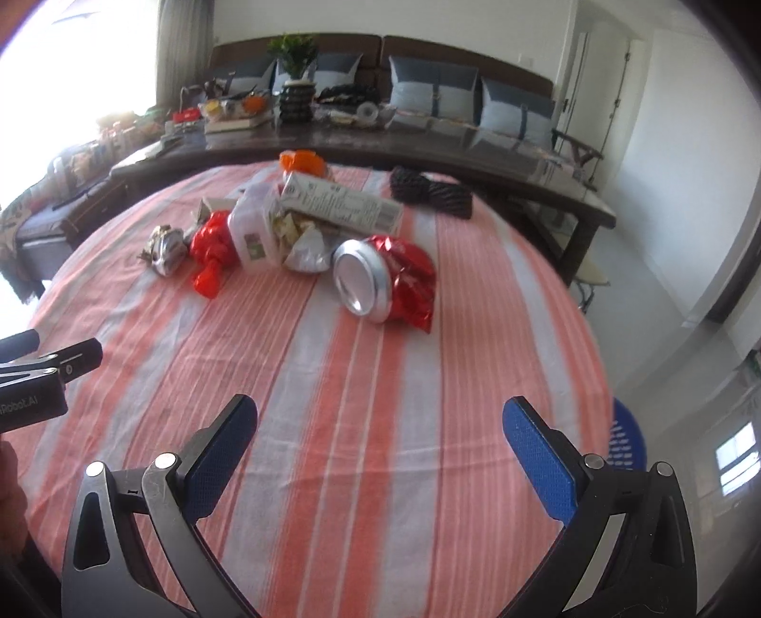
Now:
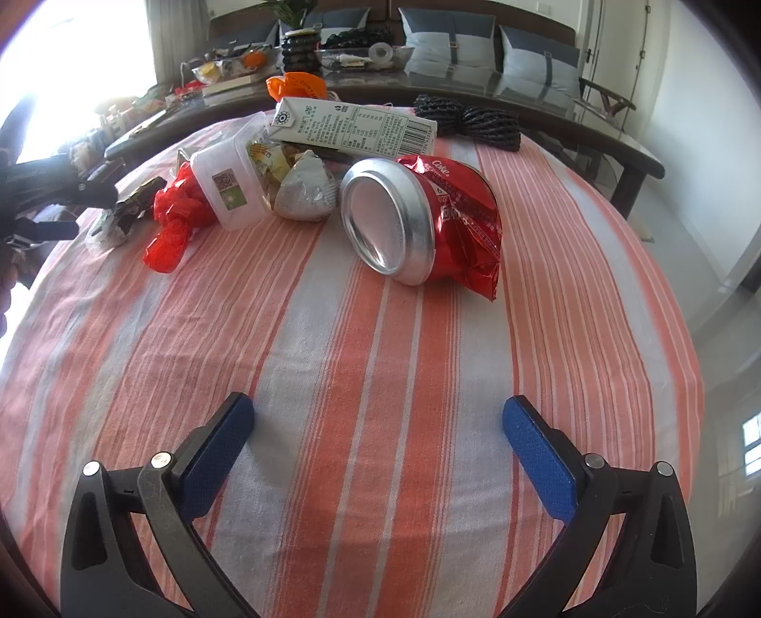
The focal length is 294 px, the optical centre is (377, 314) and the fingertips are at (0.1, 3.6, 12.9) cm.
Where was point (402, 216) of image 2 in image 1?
[372, 280]
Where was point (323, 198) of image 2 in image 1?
[322, 262]
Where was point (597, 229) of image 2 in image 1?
[523, 281]
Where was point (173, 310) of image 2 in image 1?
[208, 328]
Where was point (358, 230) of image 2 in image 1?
[344, 287]
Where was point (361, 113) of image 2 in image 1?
[349, 195]
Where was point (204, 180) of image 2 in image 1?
[237, 236]
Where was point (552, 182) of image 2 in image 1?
[493, 244]
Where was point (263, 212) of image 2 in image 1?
[275, 264]
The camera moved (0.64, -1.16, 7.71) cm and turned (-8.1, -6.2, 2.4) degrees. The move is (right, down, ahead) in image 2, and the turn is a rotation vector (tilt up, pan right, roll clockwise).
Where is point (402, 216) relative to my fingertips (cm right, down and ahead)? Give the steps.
Same point in image 1: (372, 280)
Lens distortion: too large to triangulate
Depth ≈ 10.7 cm
Right of the camera = (x − centre x) × depth / focal length = (402 − 377) × 10.7 / 294 = 0.9 cm
Down from the camera = (y − centre y) × depth / focal length = (216 − 314) × 10.7 / 294 = -3.6 cm
Offset = (right, down, depth) − fingertips = (0.9, -3.6, 10.7) − (0.1, 3.6, 12.9) = (0.8, -7.2, -2.2) cm
Would the fingertips close on that exact spot? no
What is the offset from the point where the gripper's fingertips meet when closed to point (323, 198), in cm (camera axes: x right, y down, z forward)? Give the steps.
Same point in image 1: (322, 262)
Lens distortion: small
With the camera's turn undone = (322, 262) rotated by (8.1, 6.2, -2.4) degrees = (350, 221)
Disparity in x = 350 − 323 = 27 px
Pixels from centre = 350 − 377 = -27 px
Depth = (focal length × move right − pixels from centre × move ahead) / disparity = (294 × 0.64 − (-27) × 7.71) / 27 = (188.16 − (-208.17)) / 27 = 396.33 / 27 = 14.7 cm
Right of the camera ≈ -2.9 cm
Down from the camera ≈ -6.2 cm
Offset = (right, down, depth) − fingertips = (-2.9, -6.2, 14.7) − (0.1, 3.6, 12.9) = (-3.0, -9.8, 1.8) cm
Would the fingertips close on that exact spot? no
